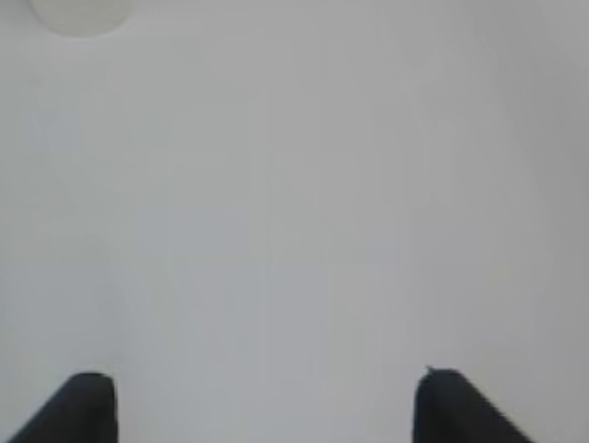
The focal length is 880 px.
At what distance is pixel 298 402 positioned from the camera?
362 mm

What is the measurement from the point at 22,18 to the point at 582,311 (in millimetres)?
316

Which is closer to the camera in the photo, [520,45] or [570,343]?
[570,343]

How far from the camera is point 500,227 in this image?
16.36 inches

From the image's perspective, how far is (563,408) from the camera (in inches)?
14.59

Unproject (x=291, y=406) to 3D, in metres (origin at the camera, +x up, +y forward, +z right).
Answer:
(-0.076, 0.361, -0.001)

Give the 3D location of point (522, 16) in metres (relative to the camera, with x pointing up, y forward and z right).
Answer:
(0.113, 0.491, 0.125)

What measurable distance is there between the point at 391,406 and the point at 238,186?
12.5cm

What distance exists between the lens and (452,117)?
17.69 inches

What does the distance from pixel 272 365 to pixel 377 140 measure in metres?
0.132

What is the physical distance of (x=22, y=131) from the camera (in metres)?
0.424

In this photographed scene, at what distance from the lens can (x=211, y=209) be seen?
408mm

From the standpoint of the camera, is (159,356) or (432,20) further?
(432,20)

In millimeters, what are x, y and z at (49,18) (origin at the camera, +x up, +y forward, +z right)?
(105, 448, -127)

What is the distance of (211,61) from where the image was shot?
1.501 ft

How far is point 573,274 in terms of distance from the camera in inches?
15.95

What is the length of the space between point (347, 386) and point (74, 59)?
0.723 feet

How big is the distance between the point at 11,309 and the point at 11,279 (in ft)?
0.049

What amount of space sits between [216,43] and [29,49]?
0.321 ft

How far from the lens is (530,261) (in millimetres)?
407

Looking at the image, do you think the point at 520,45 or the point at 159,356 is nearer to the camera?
the point at 159,356
